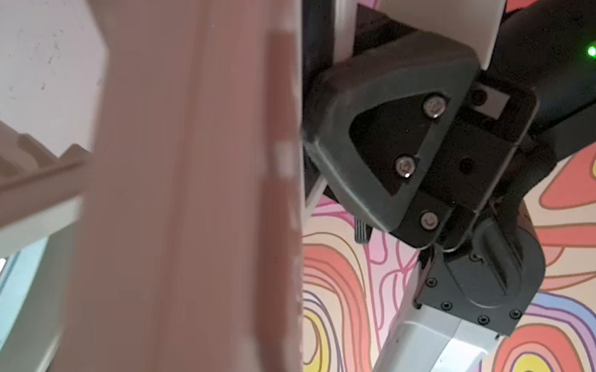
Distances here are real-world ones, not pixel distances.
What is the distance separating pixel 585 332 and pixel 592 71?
1.863ft

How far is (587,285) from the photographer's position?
0.678m

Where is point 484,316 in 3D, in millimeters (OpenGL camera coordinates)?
(114, -77, -300)

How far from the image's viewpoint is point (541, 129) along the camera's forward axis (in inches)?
10.59

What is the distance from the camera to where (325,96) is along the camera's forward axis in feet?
0.482

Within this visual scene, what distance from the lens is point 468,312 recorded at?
30.0 cm

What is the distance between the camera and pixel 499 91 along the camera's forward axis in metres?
0.203

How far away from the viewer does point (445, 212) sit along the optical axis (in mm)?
203

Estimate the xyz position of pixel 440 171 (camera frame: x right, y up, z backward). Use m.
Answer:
(0.060, 0.005, -0.212)

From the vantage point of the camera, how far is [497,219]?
0.280 m

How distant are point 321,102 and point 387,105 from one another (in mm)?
47

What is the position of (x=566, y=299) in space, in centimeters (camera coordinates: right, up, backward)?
(37.0, -15.1, -68.6)

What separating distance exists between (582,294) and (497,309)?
18.73 inches

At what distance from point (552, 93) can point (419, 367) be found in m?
0.180

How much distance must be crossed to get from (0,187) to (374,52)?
0.122 metres

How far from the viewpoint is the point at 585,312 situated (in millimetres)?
685

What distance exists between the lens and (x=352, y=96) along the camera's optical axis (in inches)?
6.02
